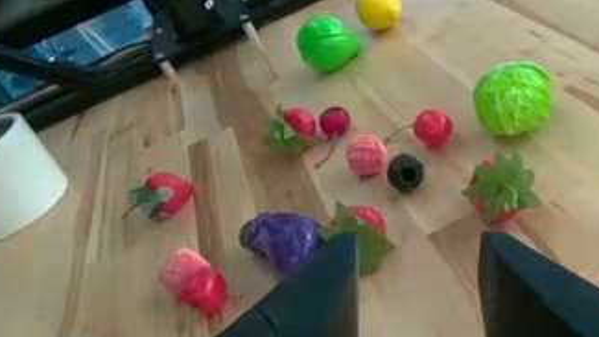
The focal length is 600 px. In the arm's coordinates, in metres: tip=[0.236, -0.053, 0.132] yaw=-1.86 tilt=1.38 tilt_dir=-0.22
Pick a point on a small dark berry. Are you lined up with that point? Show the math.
Small dark berry: at (404, 172)
Going straight down, the gripper lands: below the picture
Gap right in the picture ≈ -0.034 m
Gap up in the picture ≈ 0.224 m
Picture right, in the arm's axes = (cos(yaw), sin(yaw)) = (cos(-1.86), sin(-1.86)) = (-0.285, -0.958)
Picture up, in the arm's axes = (-sin(yaw), cos(yaw)) = (0.958, -0.285)
Move = gap right × picture right + gap up × picture up = -0.034 × (-0.285, -0.958) + 0.224 × (0.958, -0.285) = (0.224, -0.031) m
New position = tip + move = (0.236, -0.053) + (0.224, -0.031) = (0.460, -0.084) m
Length of the move = √(0.224² + (-0.031)²) = 0.226 m
Lined up (within 0.02 m)? 0.226 ≥ 0.02, so no
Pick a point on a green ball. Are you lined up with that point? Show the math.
Green ball: at (515, 89)
Going straight down, the gripper lands: below the picture
Gap right in the picture ≈ 0.043 m
Gap up in the picture ≈ 0.243 m
Picture right, in the arm's axes = (cos(yaw), sin(yaw)) = (cos(-1.86), sin(-1.86)) = (-0.285, -0.958)
Picture up, in the arm's axes = (-sin(yaw), cos(yaw)) = (0.958, -0.285)
Move = gap right × picture right + gap up × picture up = 0.043 × (-0.285, -0.958) + 0.243 × (0.958, -0.285) = (0.221, -0.110) m
New position = tip + move = (0.236, -0.053) + (0.221, -0.110) = (0.457, -0.163) m
Length of the move = √(0.221² + (-0.110)²) = 0.247 m
Lined up (within 0.02 m)? 0.247 ≥ 0.02, so no
